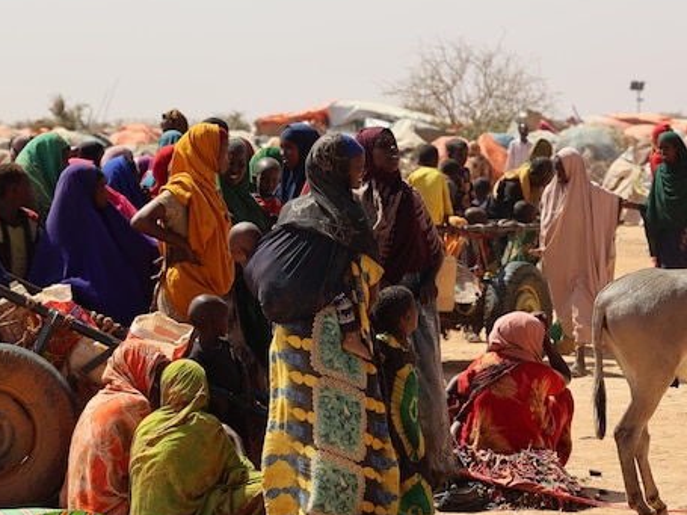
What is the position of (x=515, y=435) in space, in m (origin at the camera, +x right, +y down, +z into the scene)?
(0.93, 0.96, 8.64)

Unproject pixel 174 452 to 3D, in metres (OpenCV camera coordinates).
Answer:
(-0.79, 0.91, 7.48)

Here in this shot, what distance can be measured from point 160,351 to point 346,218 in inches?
55.9

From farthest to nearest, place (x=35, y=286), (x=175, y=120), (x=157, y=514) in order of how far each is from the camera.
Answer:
(x=175, y=120)
(x=35, y=286)
(x=157, y=514)

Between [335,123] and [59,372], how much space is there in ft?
121

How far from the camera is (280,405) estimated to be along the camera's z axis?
23.6ft

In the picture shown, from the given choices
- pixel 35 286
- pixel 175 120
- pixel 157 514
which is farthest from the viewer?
pixel 175 120

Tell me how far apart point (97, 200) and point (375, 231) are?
211 centimetres

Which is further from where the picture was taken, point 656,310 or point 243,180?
point 243,180

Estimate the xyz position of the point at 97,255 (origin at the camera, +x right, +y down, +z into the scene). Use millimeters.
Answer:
(-1410, -9, 9177)

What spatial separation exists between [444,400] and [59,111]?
42994 millimetres

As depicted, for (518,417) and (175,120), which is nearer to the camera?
(518,417)

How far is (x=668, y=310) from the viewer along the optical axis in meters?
8.18

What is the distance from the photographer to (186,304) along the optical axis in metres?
8.89

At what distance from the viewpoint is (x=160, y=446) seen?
7.49m

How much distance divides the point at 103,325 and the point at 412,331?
5.75 feet

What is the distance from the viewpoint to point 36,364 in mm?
8032

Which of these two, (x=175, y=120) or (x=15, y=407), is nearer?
(x=15, y=407)

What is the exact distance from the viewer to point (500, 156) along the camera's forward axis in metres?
31.5

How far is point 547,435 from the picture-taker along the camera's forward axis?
28.5 feet

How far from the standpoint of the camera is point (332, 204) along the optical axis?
728 centimetres

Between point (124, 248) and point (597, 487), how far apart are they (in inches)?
121

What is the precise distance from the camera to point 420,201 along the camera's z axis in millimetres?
8045
